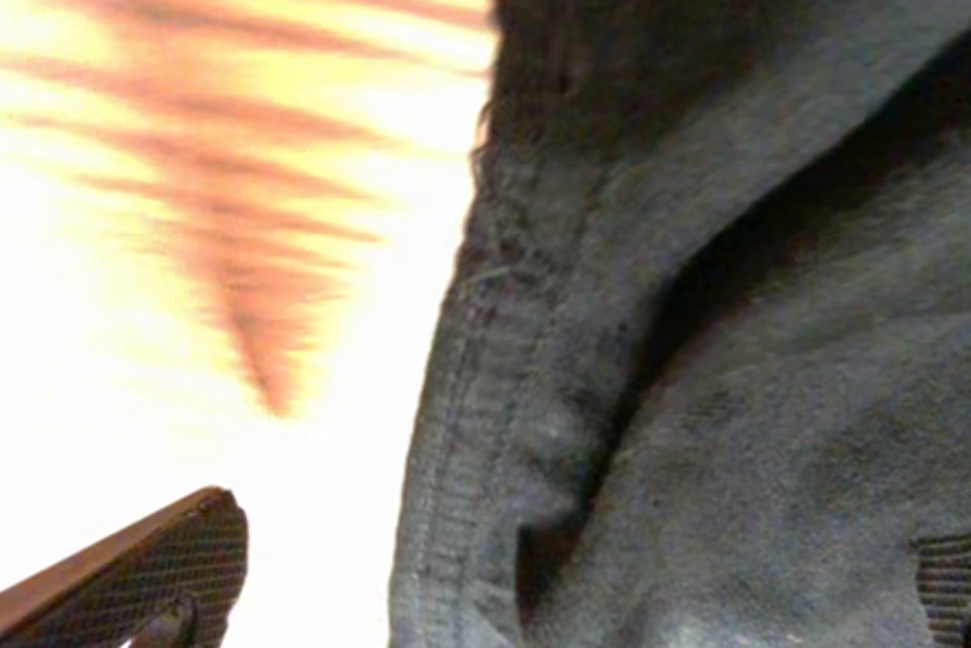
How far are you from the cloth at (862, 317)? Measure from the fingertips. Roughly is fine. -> approx. 46 mm
